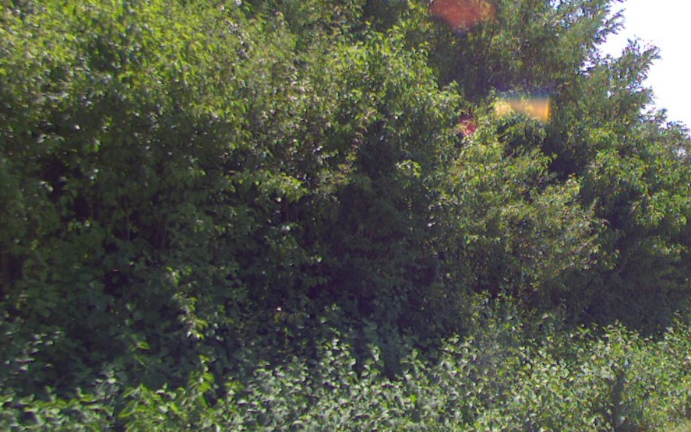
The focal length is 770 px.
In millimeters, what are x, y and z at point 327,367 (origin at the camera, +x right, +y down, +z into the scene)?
(-140, 1235, 6606)

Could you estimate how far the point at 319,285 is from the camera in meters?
8.51

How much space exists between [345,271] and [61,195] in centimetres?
263

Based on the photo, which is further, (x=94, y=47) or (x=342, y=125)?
(x=342, y=125)

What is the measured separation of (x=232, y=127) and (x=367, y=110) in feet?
4.15

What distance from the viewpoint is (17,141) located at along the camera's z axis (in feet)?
21.1

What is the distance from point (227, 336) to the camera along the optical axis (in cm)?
680

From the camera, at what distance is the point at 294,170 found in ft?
25.0

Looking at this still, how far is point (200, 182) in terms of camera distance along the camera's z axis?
727cm

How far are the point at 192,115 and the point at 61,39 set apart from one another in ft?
5.09

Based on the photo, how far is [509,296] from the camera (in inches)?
367

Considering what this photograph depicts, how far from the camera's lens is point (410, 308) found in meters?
8.47

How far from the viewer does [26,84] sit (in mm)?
5955

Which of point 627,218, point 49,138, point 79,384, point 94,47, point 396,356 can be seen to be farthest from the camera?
point 627,218

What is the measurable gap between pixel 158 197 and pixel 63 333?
1.37 m

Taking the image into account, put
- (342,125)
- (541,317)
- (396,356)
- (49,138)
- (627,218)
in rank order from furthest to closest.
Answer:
1. (627,218)
2. (541,317)
3. (342,125)
4. (396,356)
5. (49,138)

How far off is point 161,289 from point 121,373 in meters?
0.92

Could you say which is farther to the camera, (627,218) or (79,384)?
(627,218)

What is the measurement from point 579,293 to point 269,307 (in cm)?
570

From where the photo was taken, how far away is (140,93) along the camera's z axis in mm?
6273

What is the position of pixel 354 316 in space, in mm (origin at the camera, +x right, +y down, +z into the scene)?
(100, 982, 7900)

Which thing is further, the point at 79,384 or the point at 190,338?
the point at 190,338

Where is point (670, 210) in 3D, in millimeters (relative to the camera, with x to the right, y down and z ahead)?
(5290, -104, 12013)
